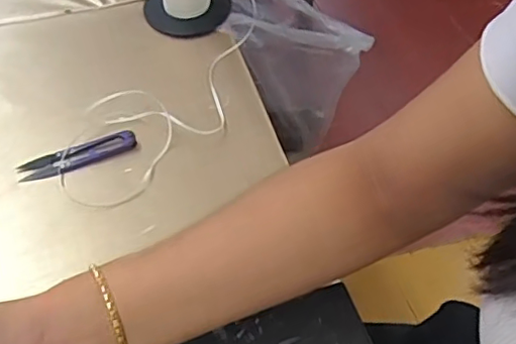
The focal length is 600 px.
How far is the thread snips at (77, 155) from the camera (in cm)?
52.4
